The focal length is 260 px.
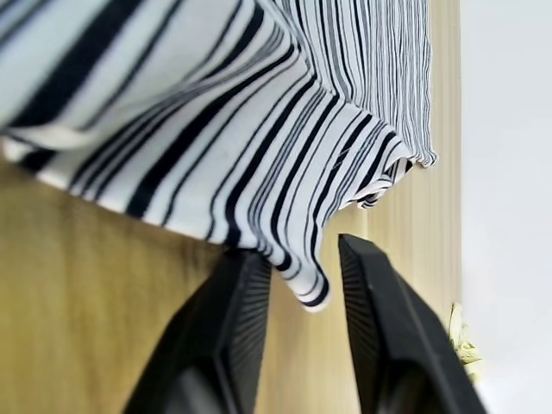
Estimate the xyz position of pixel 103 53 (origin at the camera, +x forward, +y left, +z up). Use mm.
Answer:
(63, 43, 41)

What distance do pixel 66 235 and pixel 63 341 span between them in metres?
0.026

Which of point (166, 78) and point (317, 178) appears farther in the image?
point (317, 178)

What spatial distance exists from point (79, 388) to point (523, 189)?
2.417ft

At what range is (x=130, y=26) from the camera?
0.216 ft

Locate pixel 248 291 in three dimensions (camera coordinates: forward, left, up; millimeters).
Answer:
(72, 9, -20)

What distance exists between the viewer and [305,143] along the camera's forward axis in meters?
0.112

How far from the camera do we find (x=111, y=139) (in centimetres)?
6.8

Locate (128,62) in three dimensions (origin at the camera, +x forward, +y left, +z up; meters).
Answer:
(0.067, 0.039, 0.040)

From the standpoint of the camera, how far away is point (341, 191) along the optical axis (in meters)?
0.128

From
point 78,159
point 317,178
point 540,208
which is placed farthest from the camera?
point 540,208

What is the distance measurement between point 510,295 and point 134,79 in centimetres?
79.4

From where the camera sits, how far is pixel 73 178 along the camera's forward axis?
63 millimetres

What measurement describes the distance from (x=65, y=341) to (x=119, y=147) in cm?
5.1

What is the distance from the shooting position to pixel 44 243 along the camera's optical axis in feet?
0.202

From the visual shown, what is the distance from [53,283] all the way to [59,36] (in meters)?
0.057

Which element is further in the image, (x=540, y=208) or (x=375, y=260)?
(x=540, y=208)

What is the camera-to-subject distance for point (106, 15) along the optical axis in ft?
0.204

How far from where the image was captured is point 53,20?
0.056 m

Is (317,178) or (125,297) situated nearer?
(125,297)

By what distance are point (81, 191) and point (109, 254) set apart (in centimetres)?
1.8

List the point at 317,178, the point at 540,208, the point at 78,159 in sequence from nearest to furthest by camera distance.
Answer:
the point at 78,159, the point at 317,178, the point at 540,208

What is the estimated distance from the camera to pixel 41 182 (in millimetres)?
61
